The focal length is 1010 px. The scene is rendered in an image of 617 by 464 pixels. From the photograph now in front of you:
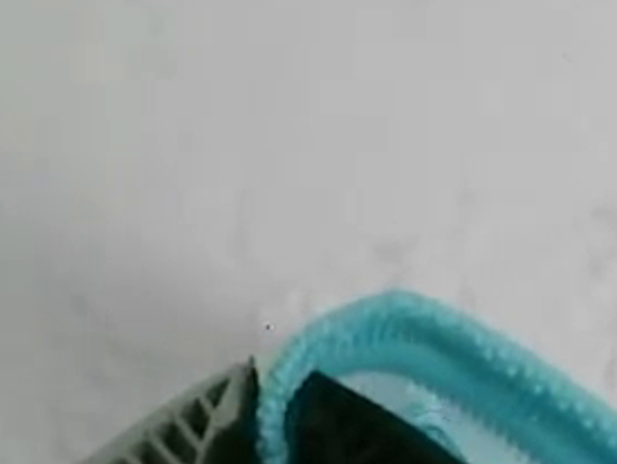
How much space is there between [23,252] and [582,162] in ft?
0.606

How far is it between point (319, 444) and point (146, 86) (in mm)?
243

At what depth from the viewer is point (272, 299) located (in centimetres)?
32.6

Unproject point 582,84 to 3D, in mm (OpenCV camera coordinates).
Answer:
(91, -49, 335)

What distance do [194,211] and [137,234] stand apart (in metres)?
0.020

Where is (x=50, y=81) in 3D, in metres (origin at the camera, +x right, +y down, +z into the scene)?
(-0.088, -0.051, 0.344)

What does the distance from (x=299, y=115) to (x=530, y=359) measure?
109 mm

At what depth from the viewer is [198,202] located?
333mm

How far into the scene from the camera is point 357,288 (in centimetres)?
32.5

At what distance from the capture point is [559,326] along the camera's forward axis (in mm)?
319

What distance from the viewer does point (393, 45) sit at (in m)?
0.341

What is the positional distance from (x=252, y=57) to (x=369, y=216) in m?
0.068

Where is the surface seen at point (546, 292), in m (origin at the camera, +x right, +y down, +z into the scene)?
(0.076, 0.019, 0.322)

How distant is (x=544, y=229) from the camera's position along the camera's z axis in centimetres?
32.5

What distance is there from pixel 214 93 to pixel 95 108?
40 mm

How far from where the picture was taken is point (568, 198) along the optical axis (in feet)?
1.073

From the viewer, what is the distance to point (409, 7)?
34.3 cm

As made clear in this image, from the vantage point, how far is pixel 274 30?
0.344 m
